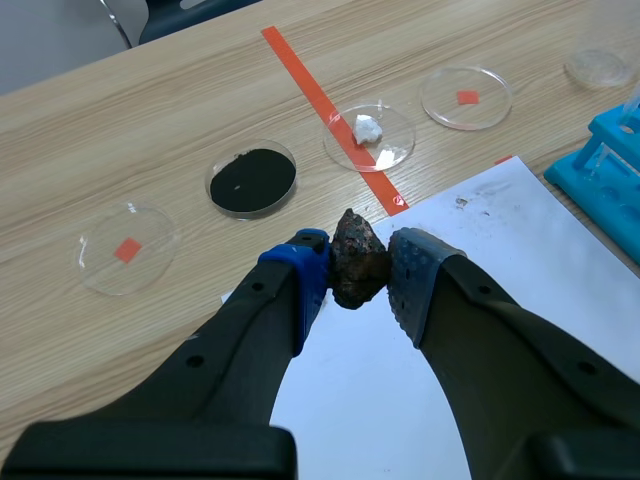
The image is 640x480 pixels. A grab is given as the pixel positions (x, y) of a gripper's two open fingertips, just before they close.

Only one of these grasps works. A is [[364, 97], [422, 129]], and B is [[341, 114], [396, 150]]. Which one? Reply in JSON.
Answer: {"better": "B", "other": "misses"}

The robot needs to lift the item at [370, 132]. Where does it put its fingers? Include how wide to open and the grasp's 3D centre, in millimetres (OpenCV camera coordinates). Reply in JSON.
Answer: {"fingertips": [[343, 133], [391, 132]], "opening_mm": 48, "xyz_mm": [44, -114, 391]}

